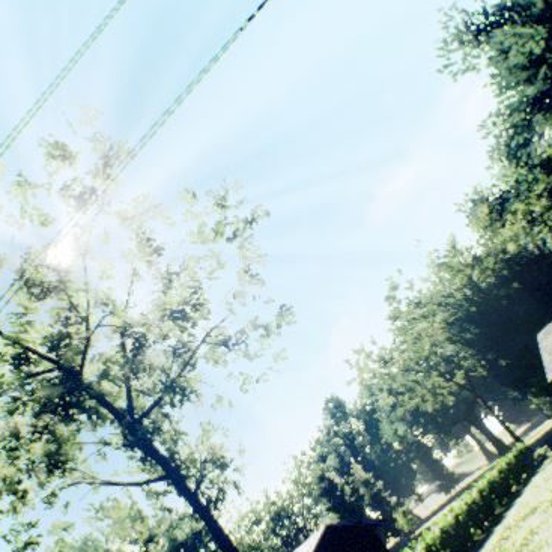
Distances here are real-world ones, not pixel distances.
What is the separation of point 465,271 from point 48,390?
3815 cm

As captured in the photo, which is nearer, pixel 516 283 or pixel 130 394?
pixel 130 394

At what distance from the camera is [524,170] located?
58.9m

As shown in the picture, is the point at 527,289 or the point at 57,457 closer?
the point at 57,457

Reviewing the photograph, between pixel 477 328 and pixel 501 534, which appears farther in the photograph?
pixel 477 328

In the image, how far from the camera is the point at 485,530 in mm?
31141

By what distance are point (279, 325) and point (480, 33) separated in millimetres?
36463

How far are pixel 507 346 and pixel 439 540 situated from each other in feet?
66.3

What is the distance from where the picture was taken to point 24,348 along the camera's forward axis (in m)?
17.9

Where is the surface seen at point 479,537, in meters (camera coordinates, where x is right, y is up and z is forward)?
(13.50, -17.57, 30.15)

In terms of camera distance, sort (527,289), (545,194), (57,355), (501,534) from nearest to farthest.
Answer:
(57,355) → (501,534) → (527,289) → (545,194)

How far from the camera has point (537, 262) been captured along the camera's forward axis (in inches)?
1854

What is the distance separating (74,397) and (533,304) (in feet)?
134

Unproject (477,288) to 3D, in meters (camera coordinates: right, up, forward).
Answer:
(18.57, -1.43, 44.16)

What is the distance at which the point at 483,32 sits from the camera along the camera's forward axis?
43.0m

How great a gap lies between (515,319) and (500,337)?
2.15m

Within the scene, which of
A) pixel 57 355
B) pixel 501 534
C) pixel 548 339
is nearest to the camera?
pixel 57 355

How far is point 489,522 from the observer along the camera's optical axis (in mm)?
32694

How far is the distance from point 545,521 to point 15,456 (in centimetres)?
2409

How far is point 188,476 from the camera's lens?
76.7ft

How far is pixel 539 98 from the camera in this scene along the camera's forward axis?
40.8m

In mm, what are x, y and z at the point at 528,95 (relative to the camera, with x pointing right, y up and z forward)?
(23725, 16526, 46799)

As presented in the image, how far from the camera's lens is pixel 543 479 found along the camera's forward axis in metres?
32.9
